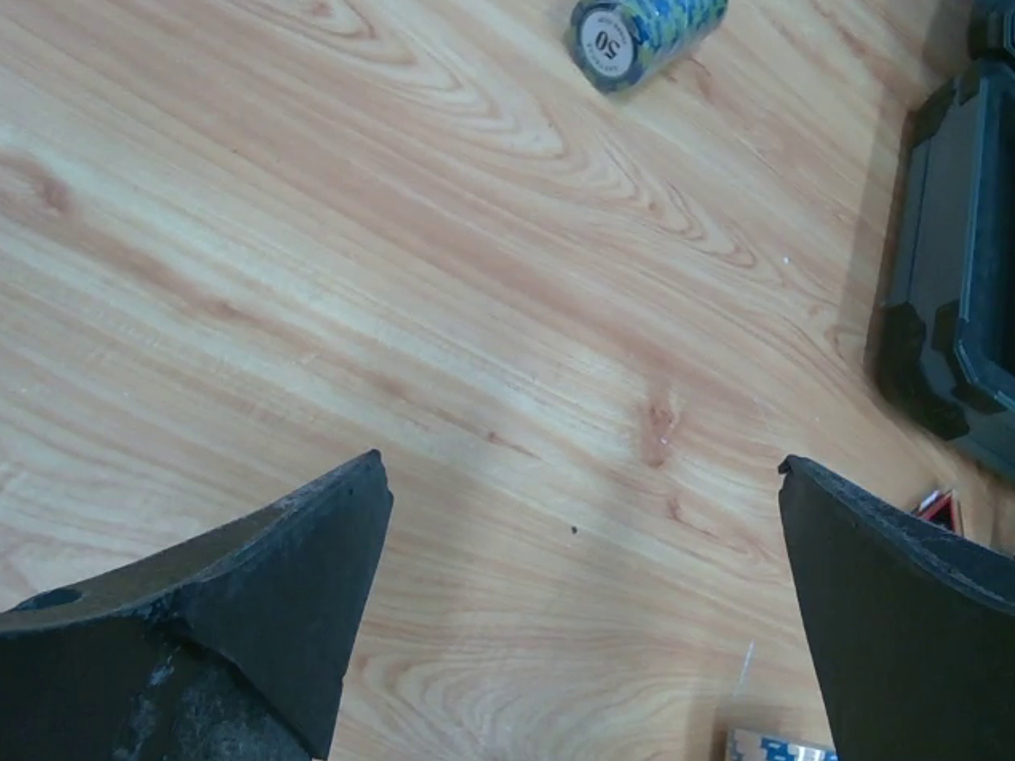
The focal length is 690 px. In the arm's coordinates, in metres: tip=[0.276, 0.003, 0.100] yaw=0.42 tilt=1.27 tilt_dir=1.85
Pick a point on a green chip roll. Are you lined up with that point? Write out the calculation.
Green chip roll: pixel (630, 35)
Going straight down, the gripper lands at: (463, 526)
Error right in the image: about 0.043 m
Error up in the image: about 0.193 m
Image right, in the arm's axes = (cos(yaw), sin(yaw)) = (cos(0.42), sin(0.42)) = (0.913, 0.408)
Image up, in the arm's axes = (-sin(yaw), cos(yaw)) = (-0.408, 0.913)
Move = error right * image right + error up * image up = 0.043 * (0.913, 0.408) + 0.193 * (-0.408, 0.913) = (-0.039, 0.194) m
New position = tip + move = (0.276, 0.003) + (-0.039, 0.194) = (0.237, 0.197) m
Length of the move = sqrt((-0.039)^2 + 0.194^2) = 0.198 m
Lined up (within 0.02 m)? 0.198 >= 0.02, so no
